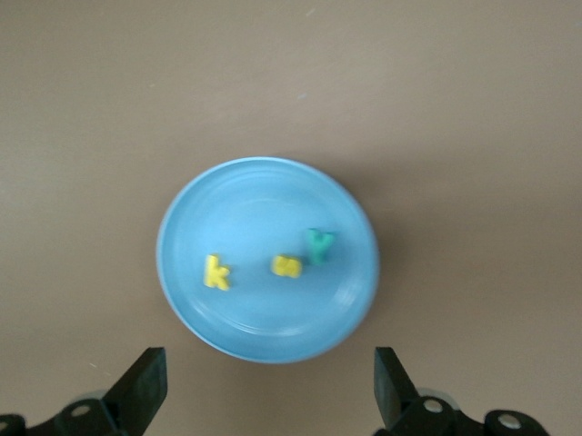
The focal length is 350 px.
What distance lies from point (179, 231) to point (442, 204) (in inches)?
9.54

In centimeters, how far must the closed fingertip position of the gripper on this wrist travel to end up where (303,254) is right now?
17.3

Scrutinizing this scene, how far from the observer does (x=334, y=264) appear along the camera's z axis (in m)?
0.333

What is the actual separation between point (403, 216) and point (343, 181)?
0.214 feet

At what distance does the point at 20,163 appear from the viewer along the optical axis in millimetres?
332

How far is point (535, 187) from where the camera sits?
31.5 centimetres

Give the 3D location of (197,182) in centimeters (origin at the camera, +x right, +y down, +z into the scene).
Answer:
(-8.4, -3.5, 30.7)

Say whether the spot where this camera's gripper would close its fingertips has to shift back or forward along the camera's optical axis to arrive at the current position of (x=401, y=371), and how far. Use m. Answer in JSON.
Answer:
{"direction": "back", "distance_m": 0.038}

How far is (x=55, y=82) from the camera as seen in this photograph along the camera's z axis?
31.3 centimetres

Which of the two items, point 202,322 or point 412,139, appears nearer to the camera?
point 412,139

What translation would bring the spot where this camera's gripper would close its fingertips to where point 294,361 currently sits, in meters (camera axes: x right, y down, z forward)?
(0.011, 0.073, 0.175)

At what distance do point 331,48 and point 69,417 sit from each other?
297mm

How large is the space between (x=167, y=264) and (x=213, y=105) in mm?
150

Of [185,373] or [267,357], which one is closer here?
[267,357]

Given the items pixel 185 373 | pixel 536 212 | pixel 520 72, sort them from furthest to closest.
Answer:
pixel 185 373 → pixel 536 212 → pixel 520 72

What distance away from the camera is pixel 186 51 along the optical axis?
0.988ft

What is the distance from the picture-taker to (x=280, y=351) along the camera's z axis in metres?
0.345

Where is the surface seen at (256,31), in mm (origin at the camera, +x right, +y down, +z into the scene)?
(-31, -161, 295)

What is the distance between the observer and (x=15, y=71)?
31.2cm

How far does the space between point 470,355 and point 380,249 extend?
14.9cm

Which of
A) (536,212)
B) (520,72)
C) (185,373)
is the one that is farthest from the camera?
(185,373)

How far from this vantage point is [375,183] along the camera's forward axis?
1.054ft

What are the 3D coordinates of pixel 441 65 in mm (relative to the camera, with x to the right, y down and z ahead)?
(124, -132, 294)

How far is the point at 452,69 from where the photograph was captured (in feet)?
0.967

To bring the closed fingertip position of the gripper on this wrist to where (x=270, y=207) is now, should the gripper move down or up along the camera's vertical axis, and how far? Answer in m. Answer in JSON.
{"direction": "up", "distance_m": 0.075}

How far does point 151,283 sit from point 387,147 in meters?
0.265
